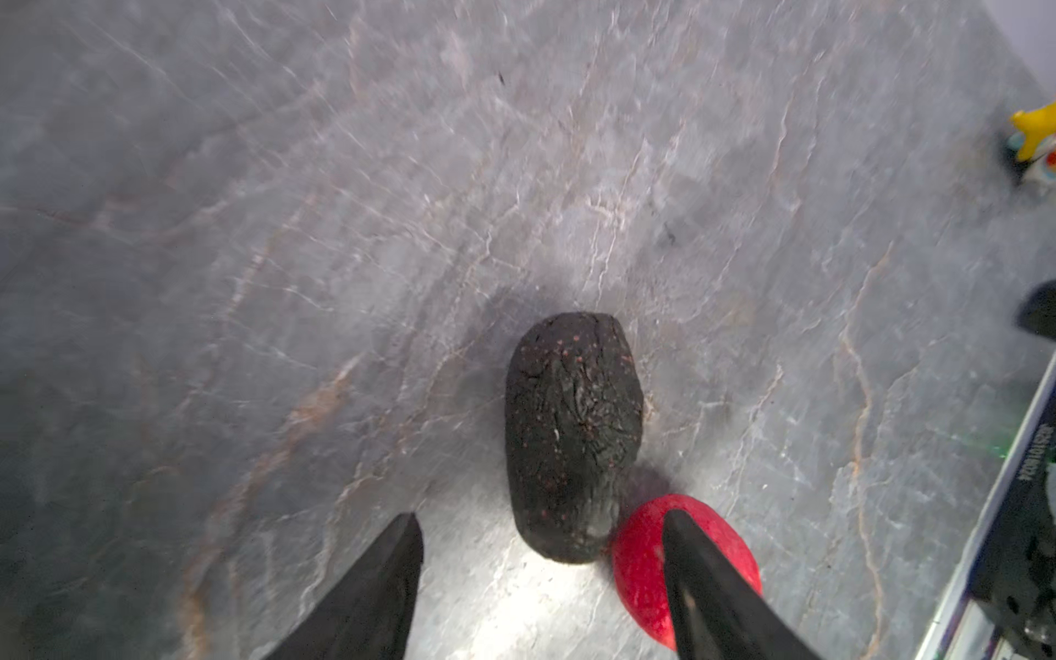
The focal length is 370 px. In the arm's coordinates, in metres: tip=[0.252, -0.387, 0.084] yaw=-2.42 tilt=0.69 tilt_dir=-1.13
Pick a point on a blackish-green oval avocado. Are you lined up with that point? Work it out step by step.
Blackish-green oval avocado: pixel (571, 435)
Where the gripper would land if it went straight down: (493, 484)
Offset right in the picture ≈ 0.018 m
Offset up in the picture ≈ 0.022 m
Picture right, in the arm's axes = (cos(yaw), sin(yaw)) = (cos(-2.42), sin(-2.42)) = (-0.751, -0.661)
Picture up, in the arm's axes = (-sin(yaw), cos(yaw)) = (0.661, -0.751)
Move = offset right × picture right + offset up × picture up = 0.018 × (-0.751, -0.661) + 0.022 × (0.661, -0.751) = (0.001, -0.028) m
Goal = tip + move = (0.252, -0.387) + (0.001, -0.028) = (0.253, -0.415) m
Length of the move = √(0.001² + (-0.028)²) = 0.028 m
Lined up (within 0.02 m)? 0.028 ≥ 0.02, so no
